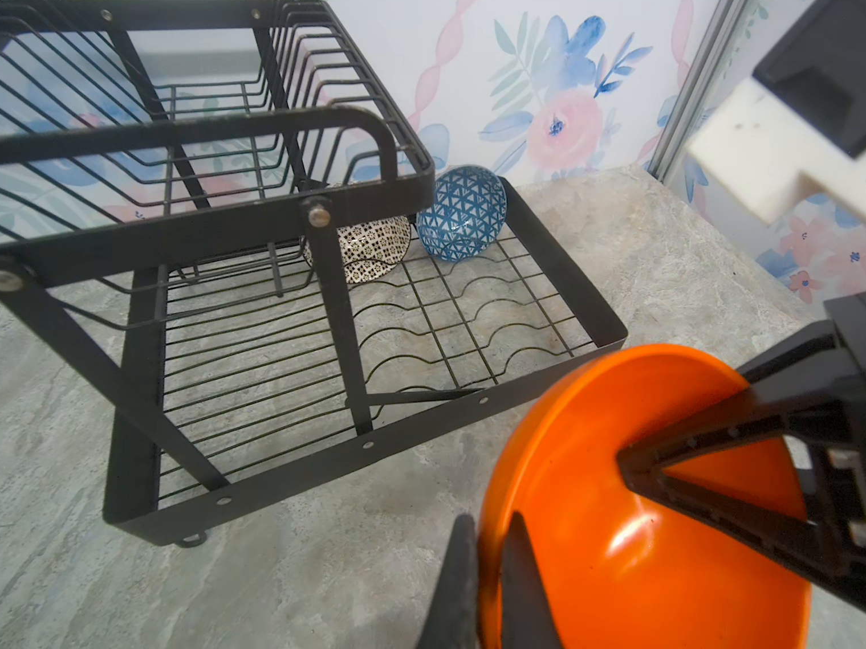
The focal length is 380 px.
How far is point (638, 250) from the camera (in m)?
0.567
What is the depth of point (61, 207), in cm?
39.9
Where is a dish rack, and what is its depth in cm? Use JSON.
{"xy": [235, 398], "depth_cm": 35.7}
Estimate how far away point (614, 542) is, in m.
0.142
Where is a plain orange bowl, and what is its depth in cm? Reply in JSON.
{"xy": [649, 581], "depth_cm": 13.8}
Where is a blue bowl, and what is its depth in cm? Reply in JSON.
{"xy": [459, 225], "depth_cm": 51.0}
